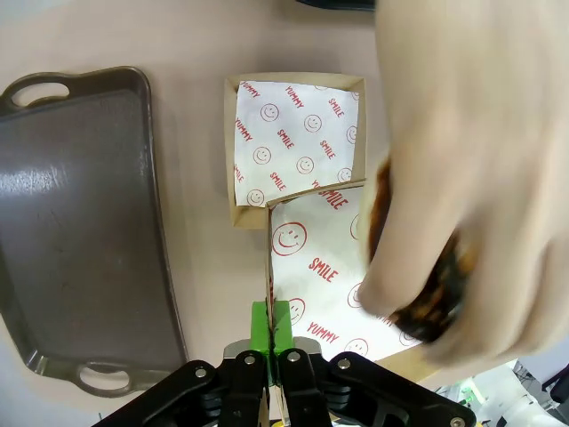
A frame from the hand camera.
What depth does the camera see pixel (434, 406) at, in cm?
Around 7.2 centimeters.
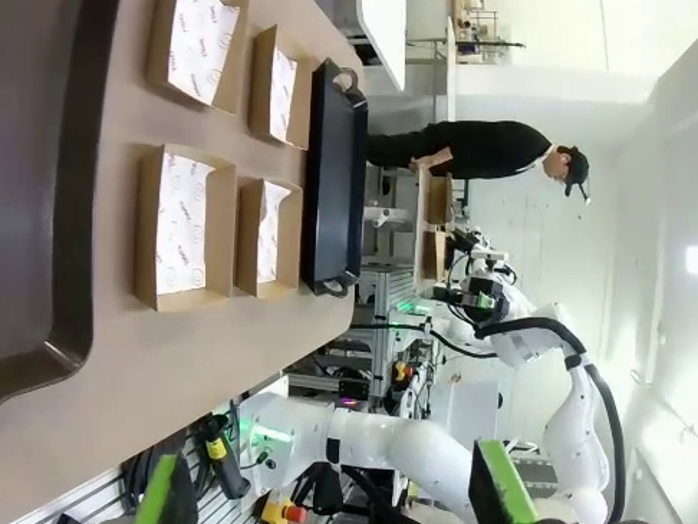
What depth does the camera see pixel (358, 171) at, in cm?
Around 107.4 centimeters.
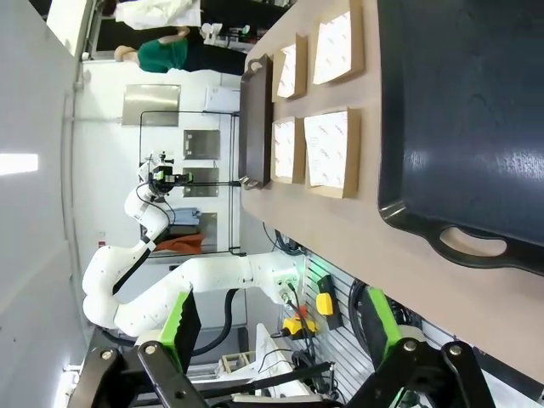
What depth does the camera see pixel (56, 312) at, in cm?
Around 273.3 centimeters.
